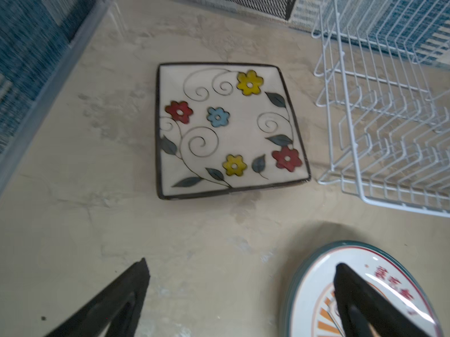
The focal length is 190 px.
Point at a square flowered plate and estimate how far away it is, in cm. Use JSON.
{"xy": [229, 141], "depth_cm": 28.4}
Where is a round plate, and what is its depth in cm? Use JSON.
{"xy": [309, 316], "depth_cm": 24.2}
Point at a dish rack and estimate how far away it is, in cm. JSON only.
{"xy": [403, 160], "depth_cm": 37.2}
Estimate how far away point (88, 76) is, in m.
0.321
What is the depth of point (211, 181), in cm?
25.2
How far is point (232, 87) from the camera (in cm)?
32.0
